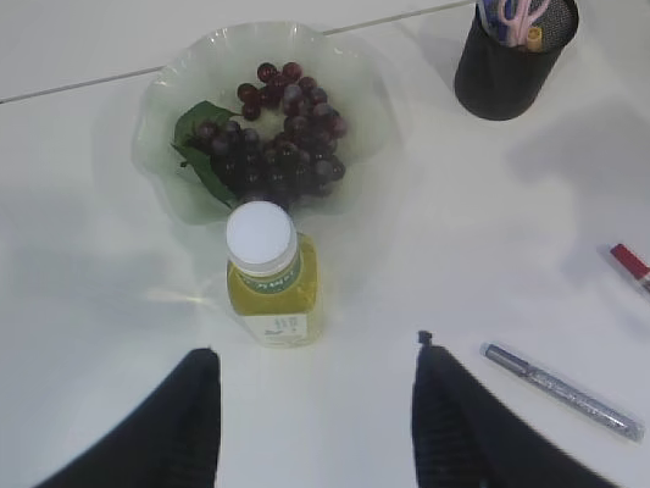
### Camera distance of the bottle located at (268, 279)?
351 mm

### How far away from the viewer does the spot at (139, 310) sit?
528 mm

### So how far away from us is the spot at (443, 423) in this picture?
99 mm

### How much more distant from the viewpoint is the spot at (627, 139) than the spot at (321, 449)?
90 mm

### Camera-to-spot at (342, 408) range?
494 mm

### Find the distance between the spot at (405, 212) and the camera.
554 mm

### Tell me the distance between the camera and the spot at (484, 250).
538 mm

